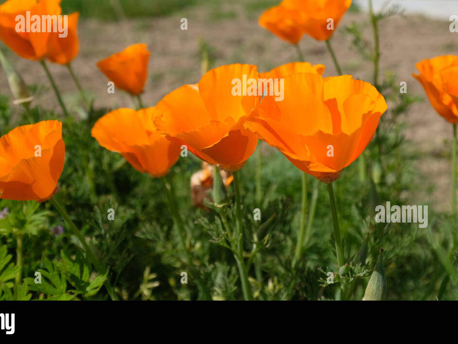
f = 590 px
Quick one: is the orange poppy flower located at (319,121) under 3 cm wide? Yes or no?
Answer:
no
